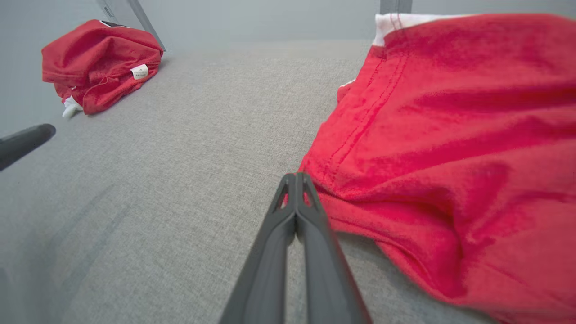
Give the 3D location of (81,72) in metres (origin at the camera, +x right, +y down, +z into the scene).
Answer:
(-0.315, -0.136, 0.324)

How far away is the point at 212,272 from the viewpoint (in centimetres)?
13.8

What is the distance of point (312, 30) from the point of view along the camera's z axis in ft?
2.108

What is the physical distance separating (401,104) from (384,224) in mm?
73

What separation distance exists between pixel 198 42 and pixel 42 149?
2.422 ft

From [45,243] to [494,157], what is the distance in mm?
344

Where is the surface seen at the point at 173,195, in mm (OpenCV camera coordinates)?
(-95, 29, 185)

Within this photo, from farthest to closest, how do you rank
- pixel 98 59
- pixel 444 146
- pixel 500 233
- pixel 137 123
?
pixel 98 59 > pixel 137 123 > pixel 444 146 > pixel 500 233

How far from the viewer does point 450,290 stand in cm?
9.0

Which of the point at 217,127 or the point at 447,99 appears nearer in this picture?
the point at 447,99

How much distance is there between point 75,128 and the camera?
0.330 m

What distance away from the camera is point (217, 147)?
8.19 inches

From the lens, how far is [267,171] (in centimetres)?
17.4

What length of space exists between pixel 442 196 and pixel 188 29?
105.7cm

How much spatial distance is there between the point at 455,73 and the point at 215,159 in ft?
0.606

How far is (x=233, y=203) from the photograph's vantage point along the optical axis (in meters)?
0.163

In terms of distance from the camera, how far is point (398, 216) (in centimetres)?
10.4

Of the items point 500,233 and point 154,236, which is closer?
point 500,233

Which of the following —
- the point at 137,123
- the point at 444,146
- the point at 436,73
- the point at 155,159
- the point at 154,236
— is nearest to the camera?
the point at 444,146

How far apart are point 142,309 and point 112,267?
4.8cm

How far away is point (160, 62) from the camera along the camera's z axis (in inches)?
17.42

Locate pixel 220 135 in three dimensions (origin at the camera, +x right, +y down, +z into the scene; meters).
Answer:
(-0.065, -0.026, 0.219)

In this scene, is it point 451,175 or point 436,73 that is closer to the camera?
point 451,175
